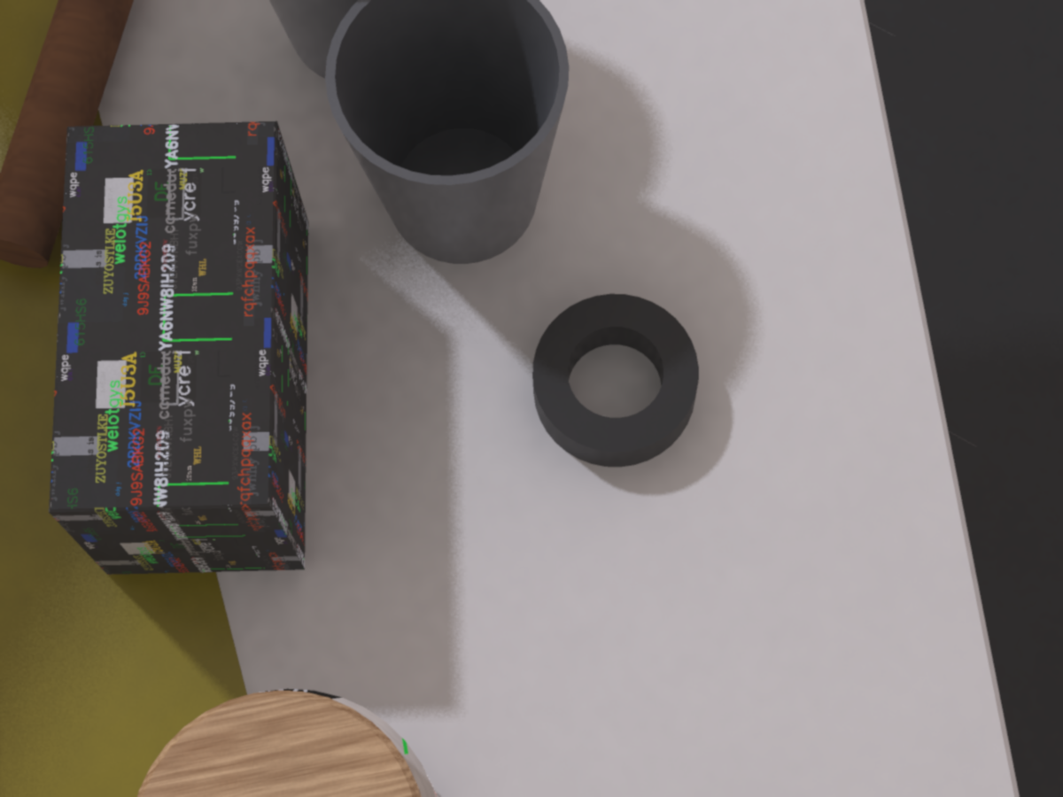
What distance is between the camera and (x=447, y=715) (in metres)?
0.705

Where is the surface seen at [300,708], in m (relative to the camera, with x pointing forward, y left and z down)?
(0.592, 0.063, 0.085)

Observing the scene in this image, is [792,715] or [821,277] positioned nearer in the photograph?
[792,715]

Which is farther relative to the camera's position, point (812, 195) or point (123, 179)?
point (812, 195)

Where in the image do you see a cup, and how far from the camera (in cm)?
[451,115], 75.5 cm

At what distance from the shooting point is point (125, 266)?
66.2 cm

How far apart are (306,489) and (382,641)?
0.059 m

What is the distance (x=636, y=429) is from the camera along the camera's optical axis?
713 mm

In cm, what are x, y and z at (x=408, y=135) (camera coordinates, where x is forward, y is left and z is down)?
(75.2, 4.3, -9.2)

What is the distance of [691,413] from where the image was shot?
2.394 feet

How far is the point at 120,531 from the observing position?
0.664 meters

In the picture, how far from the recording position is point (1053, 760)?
1404 millimetres

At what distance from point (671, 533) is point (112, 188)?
215 millimetres

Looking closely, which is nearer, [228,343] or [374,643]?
[228,343]

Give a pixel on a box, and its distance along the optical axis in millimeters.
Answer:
(182, 350), 653 millimeters

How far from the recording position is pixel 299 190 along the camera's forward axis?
2.498 feet

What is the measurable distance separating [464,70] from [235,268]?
120 mm

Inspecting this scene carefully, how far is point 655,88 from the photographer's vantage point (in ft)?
2.529

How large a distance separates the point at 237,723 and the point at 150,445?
9.8 centimetres
